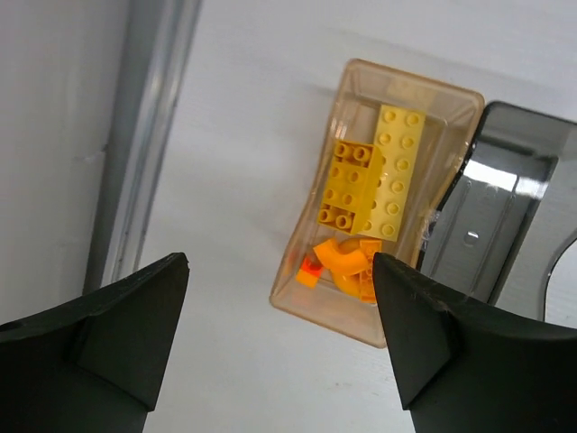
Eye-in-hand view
### Give the depth of the surface at column 188, row 289 relative to the camera. Answer in cm. A rough figure will do. Digits only.
31

### whats closer to the camera the surface at column 245, row 344 or the surface at column 82, row 216
surface at column 245, row 344

### closer one? the surface at column 126, row 341 / the surface at column 464, row 229
surface at column 126, row 341

